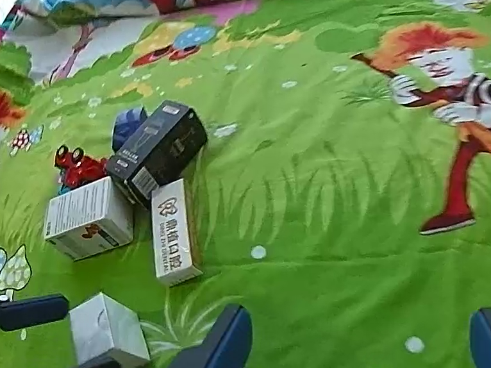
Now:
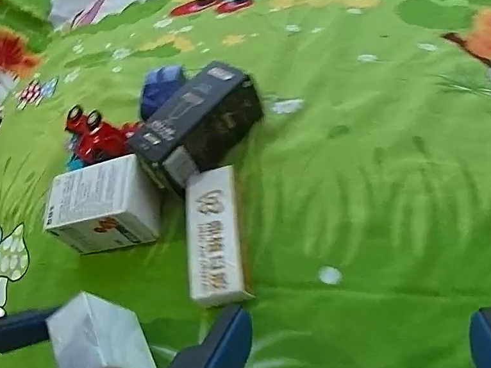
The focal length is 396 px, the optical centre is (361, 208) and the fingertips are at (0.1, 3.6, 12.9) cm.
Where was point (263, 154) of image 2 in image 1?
[208, 169]
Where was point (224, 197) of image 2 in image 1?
[177, 202]
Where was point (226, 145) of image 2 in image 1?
[180, 166]
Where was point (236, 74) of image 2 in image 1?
[182, 108]
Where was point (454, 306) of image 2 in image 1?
[357, 267]
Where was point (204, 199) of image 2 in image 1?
[163, 205]
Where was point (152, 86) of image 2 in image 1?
[123, 126]
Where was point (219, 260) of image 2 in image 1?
[175, 247]
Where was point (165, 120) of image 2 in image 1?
[131, 149]
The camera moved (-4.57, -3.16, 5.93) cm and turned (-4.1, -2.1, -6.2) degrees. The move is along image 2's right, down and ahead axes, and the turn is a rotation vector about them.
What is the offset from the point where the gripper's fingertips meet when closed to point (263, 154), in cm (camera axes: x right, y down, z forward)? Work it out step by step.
Match in image 1: (208, 169)
Lens distortion: too large to triangulate
Depth by eye ≈ 24.7 cm
Right of the camera ≈ -6.3 cm
Down from the camera ≈ -3.4 cm
From the fingertips = (right, down, depth) − fingertips = (-6.3, -3.4, 24.7) − (0.1, 3.6, 12.9) = (-6.4, -7.0, 11.8) cm
Is that point where the fingertips would close? no
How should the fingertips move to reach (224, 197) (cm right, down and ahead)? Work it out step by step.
Match in image 1: (177, 202)
Lens distortion: noticeable, but triangulation still works here
Without the rotation = (177, 202) rotated by (4.1, 2.1, 6.2) degrees = (197, 155)
Shift in y = 155 − 197 = -42 px
Pixels from centre = 155 − 208 = -53 px
Depth = (focal length × move down − pixels from centre × move ahead) / shift = (396 × (-3.16) − (-53) × 5.93) / (-42) = (-1251.36 − (-314.29)) / (-42) = -937.07 / (-42) = 22.3 cm
Right of the camera ≈ -8.1 cm
Down from the camera ≈ -0.6 cm
From the fingertips = (right, down, depth) − fingertips = (-8.1, -0.6, 22.3) − (0.1, 3.6, 12.9) = (-8.2, -4.2, 9.4) cm
Is that point where the fingertips would close? no
